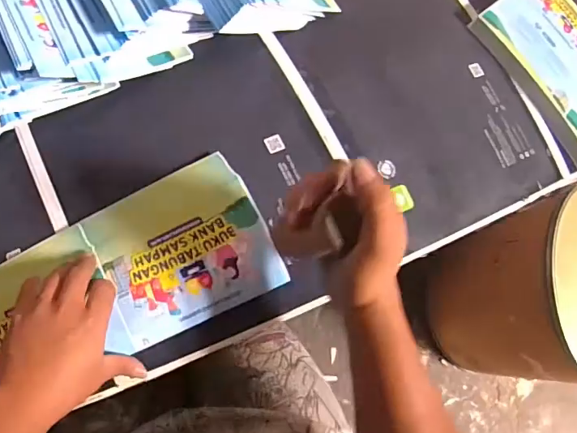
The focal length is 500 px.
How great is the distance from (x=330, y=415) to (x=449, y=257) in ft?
2.17

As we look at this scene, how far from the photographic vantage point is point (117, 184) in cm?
47.0

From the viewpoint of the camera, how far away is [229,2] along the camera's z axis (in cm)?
47.0

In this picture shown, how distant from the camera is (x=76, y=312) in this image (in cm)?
35.3

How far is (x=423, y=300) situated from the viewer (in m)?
1.20

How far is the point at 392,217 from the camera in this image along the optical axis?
320 millimetres

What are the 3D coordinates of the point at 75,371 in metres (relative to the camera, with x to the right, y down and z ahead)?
(-0.160, 0.118, 0.341)

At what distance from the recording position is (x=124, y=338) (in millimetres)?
420

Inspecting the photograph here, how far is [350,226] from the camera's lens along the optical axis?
330mm

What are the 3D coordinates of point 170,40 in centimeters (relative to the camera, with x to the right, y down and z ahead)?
(-11.5, -19.4, 51.4)

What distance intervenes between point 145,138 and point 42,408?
0.28 metres

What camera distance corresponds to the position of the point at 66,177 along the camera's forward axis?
463 millimetres

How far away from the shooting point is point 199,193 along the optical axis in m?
0.46

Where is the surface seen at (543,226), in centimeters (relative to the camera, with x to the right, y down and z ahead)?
(46.5, -0.7, 81.6)
